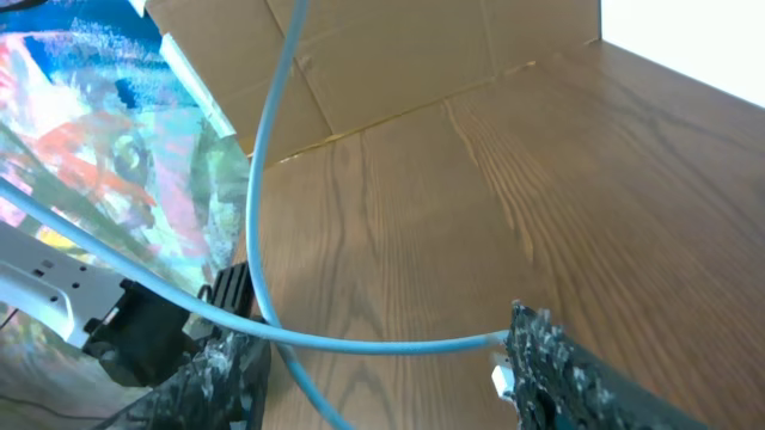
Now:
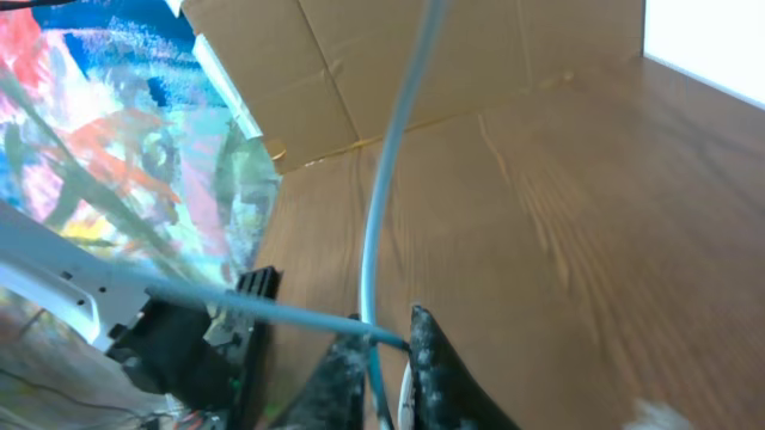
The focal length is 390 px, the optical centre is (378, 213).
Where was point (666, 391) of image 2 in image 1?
[620, 347]
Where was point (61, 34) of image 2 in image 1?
[21, 37]
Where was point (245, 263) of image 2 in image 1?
[225, 263]
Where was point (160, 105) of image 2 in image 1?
[130, 107]
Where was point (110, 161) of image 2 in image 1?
[81, 166]
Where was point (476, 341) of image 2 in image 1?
[447, 316]
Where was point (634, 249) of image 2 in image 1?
[592, 221]
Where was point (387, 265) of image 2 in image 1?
[363, 252]
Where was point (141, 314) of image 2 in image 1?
[117, 309]
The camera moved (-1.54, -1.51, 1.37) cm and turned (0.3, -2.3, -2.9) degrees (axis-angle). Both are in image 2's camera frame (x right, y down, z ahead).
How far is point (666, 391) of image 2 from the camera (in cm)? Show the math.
Same point in image 1: (620, 347)
Lens distortion: small
Without the rotation = (620, 347) rotated by (-0.3, 2.3, 2.9) degrees = (635, 366)
Shift in x = 635 − 666 = -31 px
Pixels from centre = 635 − 378 = 257 px
Depth = (focal length × move right − pixels from centre × move ahead) / shift = (390 × (-1.54) − 257 × 1.37) / (-31) = (-600.6 − 352.09) / (-31) = -952.69 / (-31) = 30.7 cm
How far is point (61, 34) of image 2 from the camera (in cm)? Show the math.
Same point in image 1: (21, 37)
Lens distortion: small
Without the rotation = (21, 37) rotated by (-0.3, 2.3, 2.9) degrees = (58, 29)
Shift in y = 29 − 34 = -5 px, too small to triangulate
Depth ≈ 77.6 cm
